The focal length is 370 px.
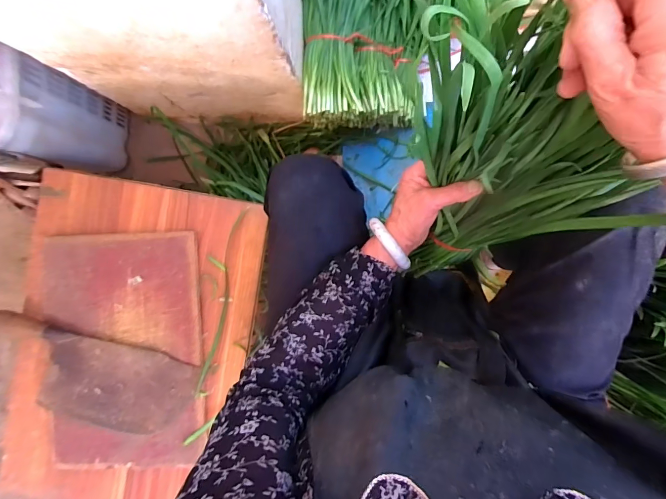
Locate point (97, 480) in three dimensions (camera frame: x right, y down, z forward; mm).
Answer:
(-401, 396, 660)

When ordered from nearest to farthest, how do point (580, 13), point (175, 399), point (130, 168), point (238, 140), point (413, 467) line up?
1. point (580, 13)
2. point (413, 467)
3. point (175, 399)
4. point (238, 140)
5. point (130, 168)

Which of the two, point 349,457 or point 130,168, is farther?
point 130,168

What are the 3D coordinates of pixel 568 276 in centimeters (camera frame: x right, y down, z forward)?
(27.3, 3.1, 41.7)

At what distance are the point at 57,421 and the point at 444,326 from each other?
0.644m

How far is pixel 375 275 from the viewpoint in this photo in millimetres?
410

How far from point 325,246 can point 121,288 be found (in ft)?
1.303

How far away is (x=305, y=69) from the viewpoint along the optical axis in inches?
27.37

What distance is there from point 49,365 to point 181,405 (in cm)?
24.3

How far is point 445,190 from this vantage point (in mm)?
391

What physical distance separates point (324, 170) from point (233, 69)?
31.5 centimetres

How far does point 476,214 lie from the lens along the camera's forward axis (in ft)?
1.392

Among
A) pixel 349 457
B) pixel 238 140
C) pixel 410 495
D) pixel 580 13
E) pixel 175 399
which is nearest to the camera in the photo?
pixel 580 13

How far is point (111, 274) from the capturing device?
24.88 inches

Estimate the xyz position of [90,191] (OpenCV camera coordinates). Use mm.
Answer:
(-414, -100, 664)

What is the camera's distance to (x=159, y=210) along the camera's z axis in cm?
64.2

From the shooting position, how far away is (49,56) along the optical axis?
615 millimetres

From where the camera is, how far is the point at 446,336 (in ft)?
1.539

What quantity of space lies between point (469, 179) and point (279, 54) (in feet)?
1.201

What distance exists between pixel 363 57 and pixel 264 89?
20.0cm

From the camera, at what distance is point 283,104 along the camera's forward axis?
2.587 feet

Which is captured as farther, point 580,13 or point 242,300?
point 242,300

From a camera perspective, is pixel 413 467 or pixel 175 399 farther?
pixel 175 399
